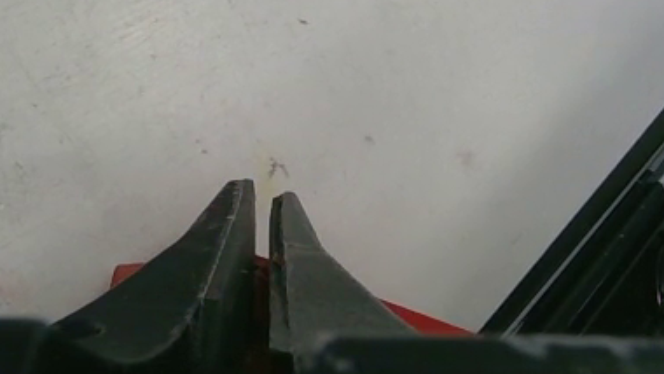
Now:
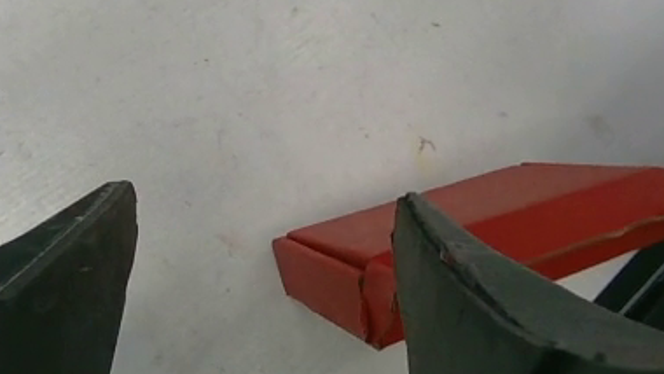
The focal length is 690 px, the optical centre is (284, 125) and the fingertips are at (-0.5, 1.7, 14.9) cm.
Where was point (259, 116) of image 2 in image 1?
[62, 110]
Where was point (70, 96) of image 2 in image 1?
out of view
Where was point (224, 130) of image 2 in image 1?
[8, 125]
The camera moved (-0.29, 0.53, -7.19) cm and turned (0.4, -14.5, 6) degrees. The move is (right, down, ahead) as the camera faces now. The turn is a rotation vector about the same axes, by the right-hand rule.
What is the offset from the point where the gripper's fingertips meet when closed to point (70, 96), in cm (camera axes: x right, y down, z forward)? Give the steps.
Match in image 1: out of view, so can't triangulate
Estimated depth ≈ 27.8 cm
Right of the camera = (x - centre x) · depth / focal length = (70 - 284) · 27.8 / 690 = -8.6 cm
Down from the camera = (y - centre y) · depth / focal length = (96 - 125) · 27.8 / 690 = -1.2 cm
From the fingertips = (right, down, depth) - fingertips = (-8.6, -1.2, 27.8) - (-0.5, 1.7, 14.9) = (-8.1, -2.9, 12.9) cm
Between the fingers? no
